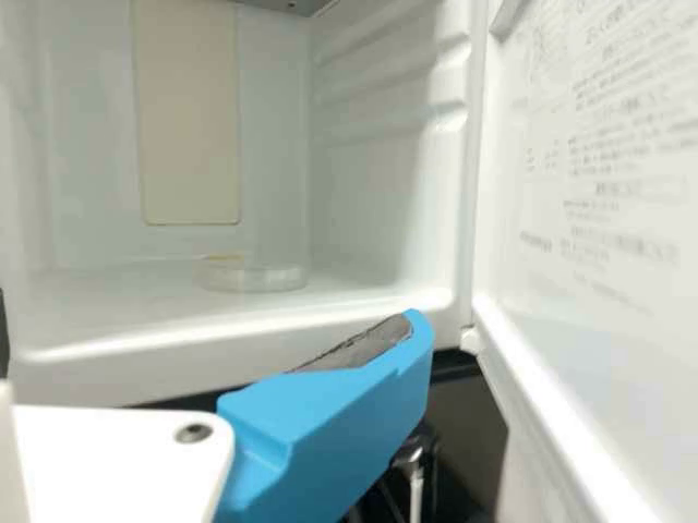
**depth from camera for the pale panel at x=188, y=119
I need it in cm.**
About 49.0 cm

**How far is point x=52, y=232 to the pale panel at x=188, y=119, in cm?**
About 16.5 cm

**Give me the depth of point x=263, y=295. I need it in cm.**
About 36.0 cm

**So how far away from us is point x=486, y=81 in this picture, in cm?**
About 32.3 cm

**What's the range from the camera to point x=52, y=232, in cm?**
About 45.7 cm

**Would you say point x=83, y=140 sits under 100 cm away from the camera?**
Yes

